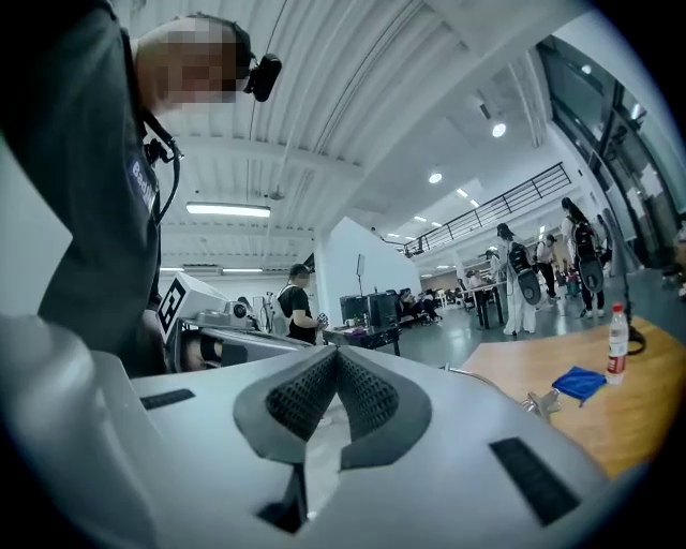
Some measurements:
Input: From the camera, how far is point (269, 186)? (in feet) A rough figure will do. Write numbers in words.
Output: Seven feet
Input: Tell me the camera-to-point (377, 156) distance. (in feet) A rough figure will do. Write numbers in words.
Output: Five feet
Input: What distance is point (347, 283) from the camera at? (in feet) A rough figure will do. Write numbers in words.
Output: Eleven feet
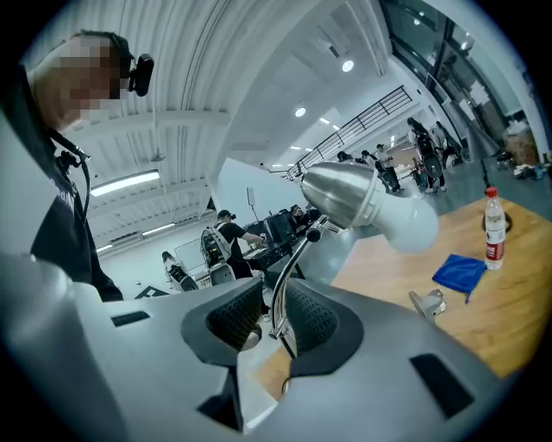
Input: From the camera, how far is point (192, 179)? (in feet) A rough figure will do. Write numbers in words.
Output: Nine feet
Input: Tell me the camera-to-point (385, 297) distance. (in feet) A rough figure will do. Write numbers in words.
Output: One foot
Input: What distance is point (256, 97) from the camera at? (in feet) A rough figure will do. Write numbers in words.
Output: Four feet
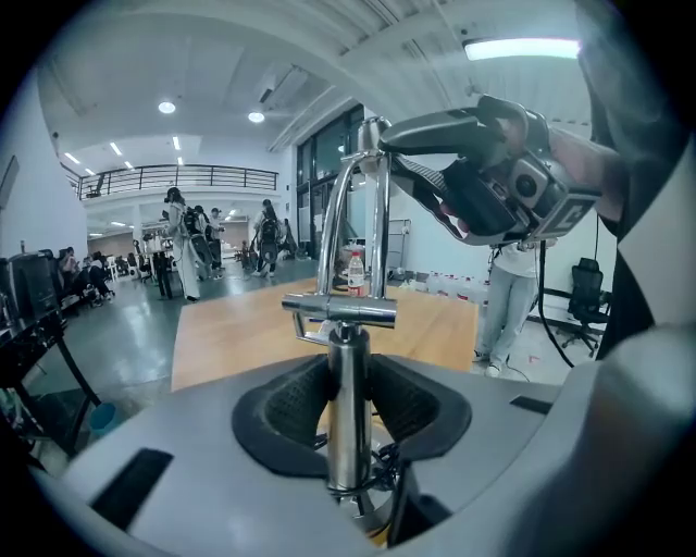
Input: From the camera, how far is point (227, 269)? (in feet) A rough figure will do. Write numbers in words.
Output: Twelve feet
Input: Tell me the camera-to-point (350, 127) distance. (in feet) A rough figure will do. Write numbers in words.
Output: Eleven feet
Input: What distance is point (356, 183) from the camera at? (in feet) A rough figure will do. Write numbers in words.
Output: Twelve feet
